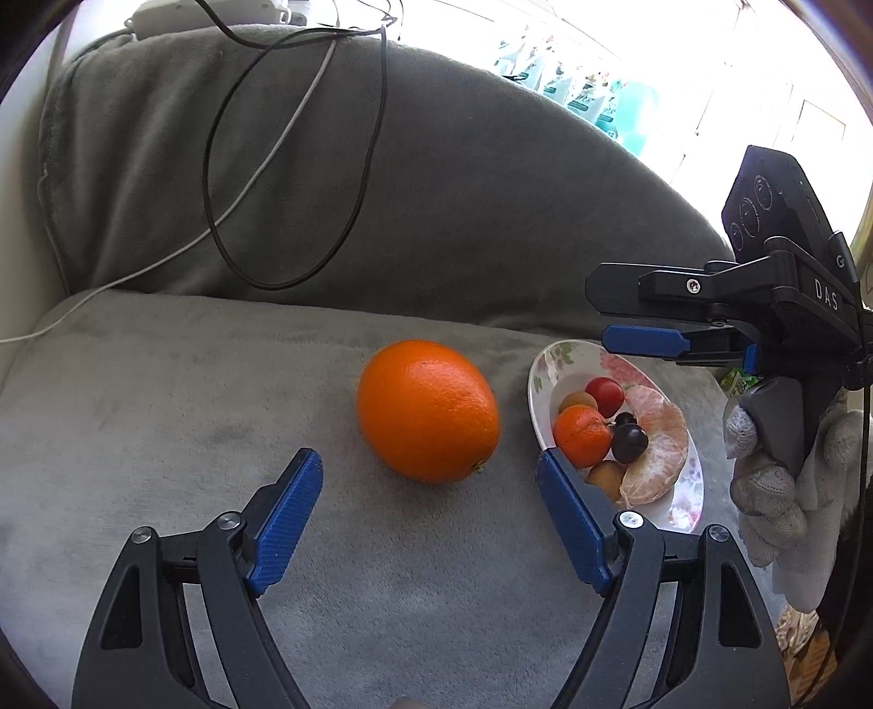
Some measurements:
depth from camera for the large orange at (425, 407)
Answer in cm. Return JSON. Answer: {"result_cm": 13.2}
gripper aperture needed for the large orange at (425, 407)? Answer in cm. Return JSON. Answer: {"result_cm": 5.8}
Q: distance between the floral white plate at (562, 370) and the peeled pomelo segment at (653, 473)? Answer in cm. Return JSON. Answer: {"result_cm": 10.3}
